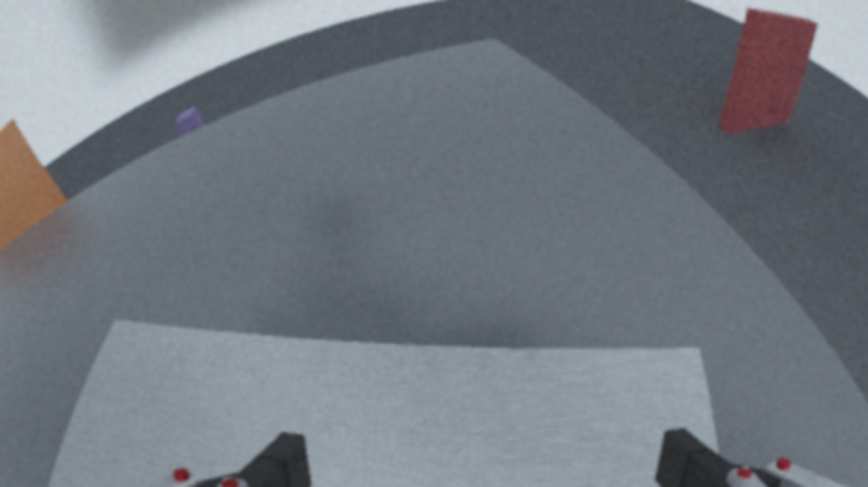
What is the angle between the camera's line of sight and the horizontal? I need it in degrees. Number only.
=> 45
